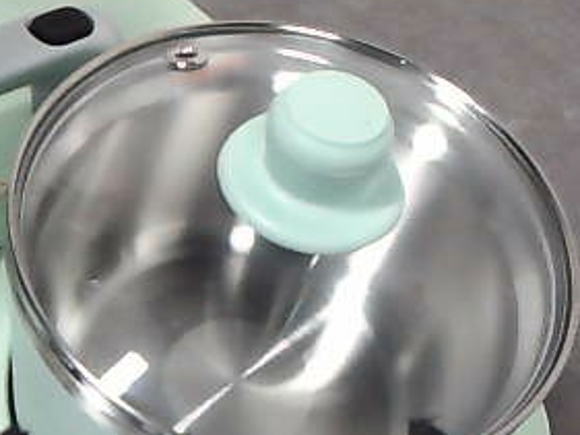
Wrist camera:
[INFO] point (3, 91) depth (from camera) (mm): 297
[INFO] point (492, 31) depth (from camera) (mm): 590
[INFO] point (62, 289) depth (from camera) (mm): 258
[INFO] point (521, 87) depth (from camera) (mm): 559
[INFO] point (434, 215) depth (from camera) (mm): 293
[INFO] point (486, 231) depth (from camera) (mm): 287
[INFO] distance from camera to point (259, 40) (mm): 303
